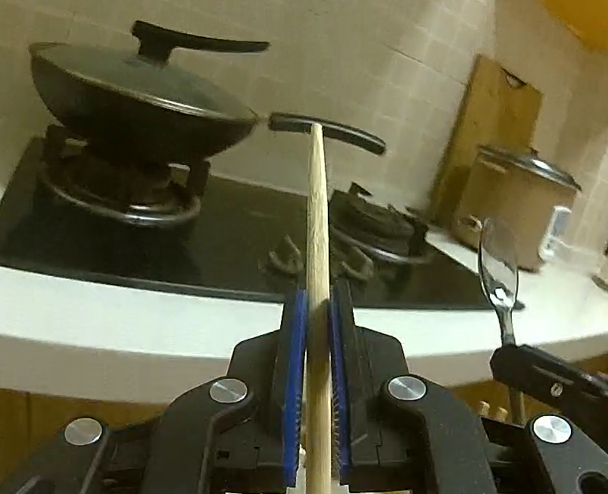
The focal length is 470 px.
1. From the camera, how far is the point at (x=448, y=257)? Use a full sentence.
Looking through the camera, the point at (x=448, y=257) is about 83.3cm away.
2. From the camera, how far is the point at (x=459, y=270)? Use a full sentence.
Looking through the camera, the point at (x=459, y=270) is about 77.4cm away.
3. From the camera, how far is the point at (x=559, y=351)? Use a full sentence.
Looking through the camera, the point at (x=559, y=351) is about 63.4cm away.
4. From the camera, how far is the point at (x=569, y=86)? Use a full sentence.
Looking through the camera, the point at (x=569, y=86) is about 129.0cm away.
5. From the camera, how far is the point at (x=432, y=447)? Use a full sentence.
Looking through the camera, the point at (x=432, y=447) is about 6.9cm away.
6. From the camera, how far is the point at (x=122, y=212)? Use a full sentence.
Looking through the camera, the point at (x=122, y=212) is about 49.8cm away.
